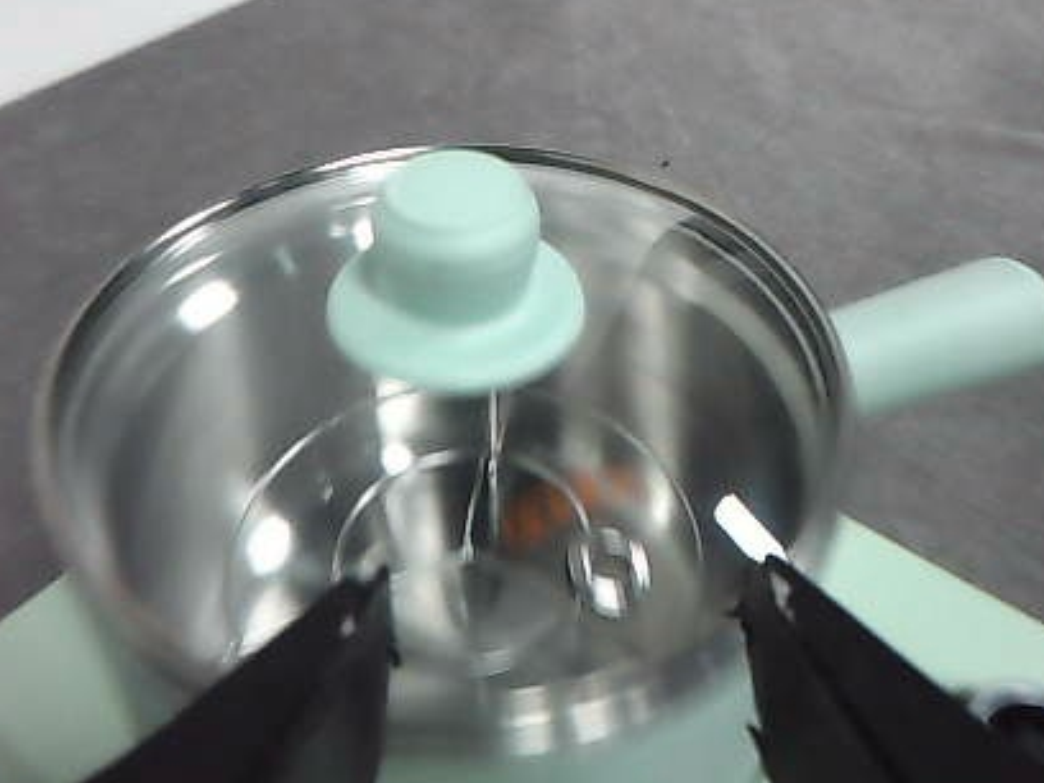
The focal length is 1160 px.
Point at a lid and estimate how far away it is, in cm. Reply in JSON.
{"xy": [275, 418], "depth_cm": 27.6}
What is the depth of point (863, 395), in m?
0.28
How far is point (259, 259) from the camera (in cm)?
26.9
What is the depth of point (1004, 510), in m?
0.40
